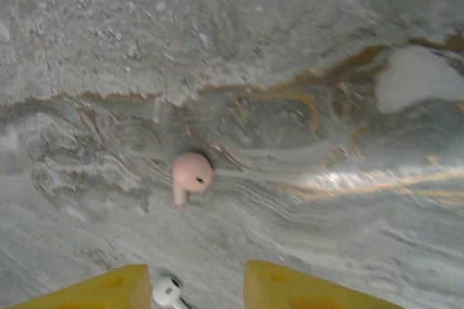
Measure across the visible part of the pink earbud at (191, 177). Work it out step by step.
Actual span ≈ 1.7 cm
Edges: (173, 179), (214, 176)
Span in the image = √((214 - 173)² + (179 - 176)²) = 41 px
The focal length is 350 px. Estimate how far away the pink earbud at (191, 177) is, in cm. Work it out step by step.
Distance from the camera = focal length · actual span / span in the image = 350 · 1.7 / 41 = 14.5 cm
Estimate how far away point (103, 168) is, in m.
0.19
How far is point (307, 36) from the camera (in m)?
0.10
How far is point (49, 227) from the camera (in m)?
0.26
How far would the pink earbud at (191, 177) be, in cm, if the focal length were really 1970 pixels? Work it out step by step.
Distance from the camera = focal length · actual span / span in the image = 1970 · 1.7 / 41 = 81.7 cm
